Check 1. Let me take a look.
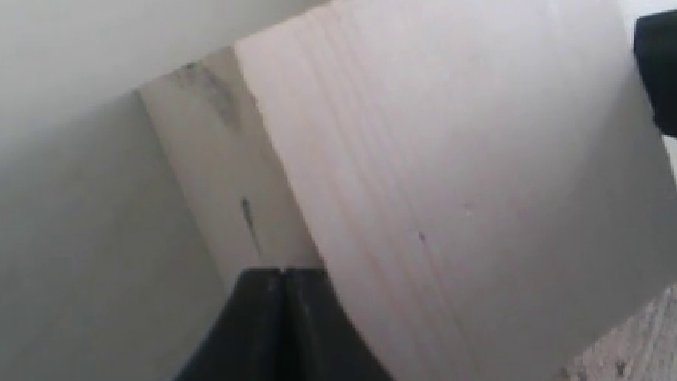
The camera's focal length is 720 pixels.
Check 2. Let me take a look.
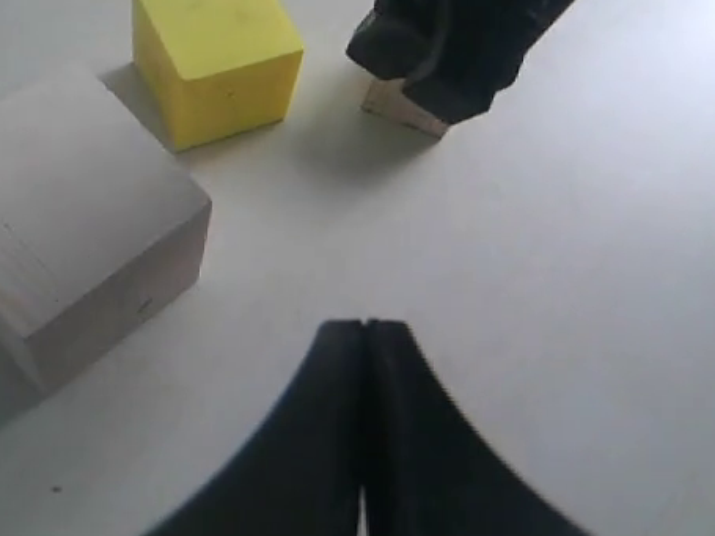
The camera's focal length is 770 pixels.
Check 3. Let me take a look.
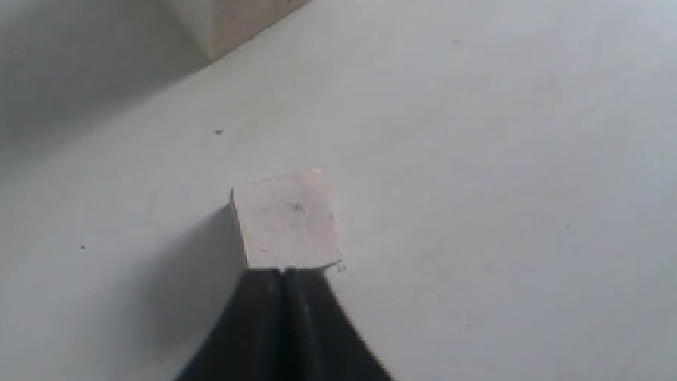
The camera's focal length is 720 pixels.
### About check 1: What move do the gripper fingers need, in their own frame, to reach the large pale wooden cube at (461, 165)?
1.2 inches right; 0.8 inches up; 0.7 inches forward.

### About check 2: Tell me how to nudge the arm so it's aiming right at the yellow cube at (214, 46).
2.7 inches left; 0.1 inches up.

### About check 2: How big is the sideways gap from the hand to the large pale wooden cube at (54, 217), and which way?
4.2 inches left.

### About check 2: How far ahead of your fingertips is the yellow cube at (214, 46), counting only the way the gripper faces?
About 9.5 inches.

